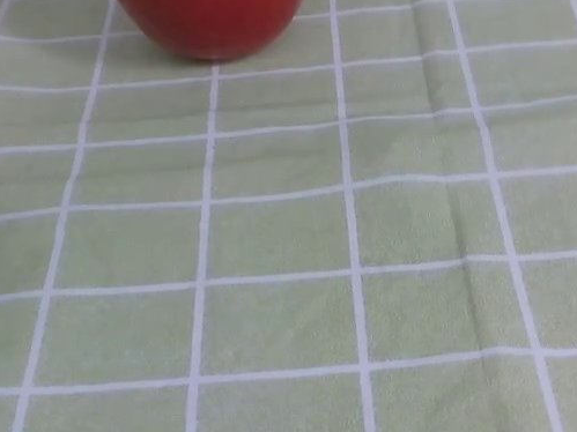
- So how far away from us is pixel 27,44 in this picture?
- 43.8 cm
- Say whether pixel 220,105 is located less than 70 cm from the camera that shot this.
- Yes
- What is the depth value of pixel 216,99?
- 39.3 cm
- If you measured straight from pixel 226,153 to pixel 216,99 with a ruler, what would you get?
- 3.4 cm
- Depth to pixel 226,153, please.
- 36.6 cm
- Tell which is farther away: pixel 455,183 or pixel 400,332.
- Pixel 455,183
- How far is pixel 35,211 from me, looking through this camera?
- 35.1 cm
